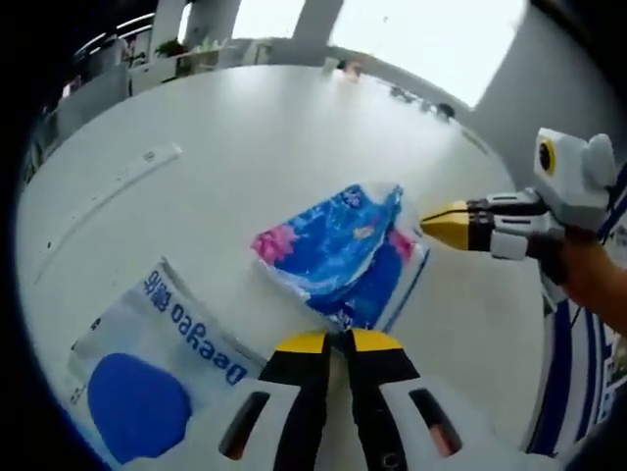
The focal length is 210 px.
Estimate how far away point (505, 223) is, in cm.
12.3
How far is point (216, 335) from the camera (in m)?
0.09
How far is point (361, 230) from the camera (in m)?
0.15
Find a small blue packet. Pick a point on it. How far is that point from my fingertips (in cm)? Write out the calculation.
Where the fingertips would meet: pixel (329, 322), depth ≈ 12.4 cm
Small blue packet: pixel (351, 255), depth ≈ 13.3 cm
Ahead = object depth − fingertip depth = 13.3 − 12.4 = 0.9 cm
Right of the fingertips ≈ 1.4 cm
Down from the fingertips ≈ -4.2 cm
Straight-line distance = √(ahead² + right² + down²) = √(0.9² + 1.4² + (-4.2)²) = 4.5 cm
